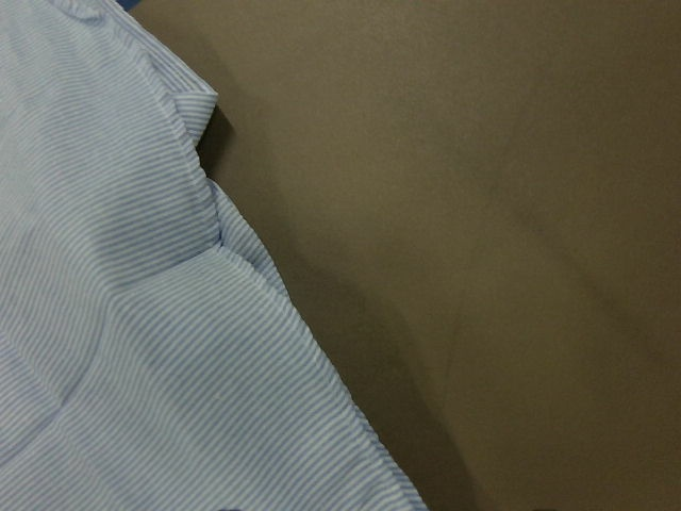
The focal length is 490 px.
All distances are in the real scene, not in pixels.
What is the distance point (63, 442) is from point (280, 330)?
4.54 inches

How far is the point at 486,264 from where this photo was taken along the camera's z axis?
191 millimetres

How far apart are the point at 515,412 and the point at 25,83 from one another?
24.9 cm

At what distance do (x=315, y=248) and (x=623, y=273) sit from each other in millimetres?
118

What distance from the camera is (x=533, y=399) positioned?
0.592 feet

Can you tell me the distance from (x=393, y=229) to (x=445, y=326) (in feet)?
0.14

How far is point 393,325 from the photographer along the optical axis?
195 mm

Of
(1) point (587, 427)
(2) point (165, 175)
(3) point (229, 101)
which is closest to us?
(1) point (587, 427)

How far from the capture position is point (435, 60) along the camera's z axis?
207 mm

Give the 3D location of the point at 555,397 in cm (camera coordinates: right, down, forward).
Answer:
(7.8, 5.2, 17.9)

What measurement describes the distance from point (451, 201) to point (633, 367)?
8.9cm

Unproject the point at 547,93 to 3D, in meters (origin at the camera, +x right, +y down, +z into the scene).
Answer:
(0.081, -0.064, 0.195)

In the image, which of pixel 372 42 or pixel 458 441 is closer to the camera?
pixel 458 441

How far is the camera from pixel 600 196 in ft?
0.61

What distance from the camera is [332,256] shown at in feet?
0.67

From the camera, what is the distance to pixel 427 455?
0.609ft

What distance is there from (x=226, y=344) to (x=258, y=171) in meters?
0.08

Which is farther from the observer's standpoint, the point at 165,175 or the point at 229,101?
the point at 229,101

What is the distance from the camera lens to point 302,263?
207 mm

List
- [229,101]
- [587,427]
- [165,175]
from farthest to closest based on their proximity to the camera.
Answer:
[229,101], [165,175], [587,427]

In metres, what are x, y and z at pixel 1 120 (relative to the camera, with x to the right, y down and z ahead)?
(-0.151, -0.059, 0.217)

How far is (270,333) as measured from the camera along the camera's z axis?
0.18 metres

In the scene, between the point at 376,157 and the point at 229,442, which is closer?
the point at 229,442
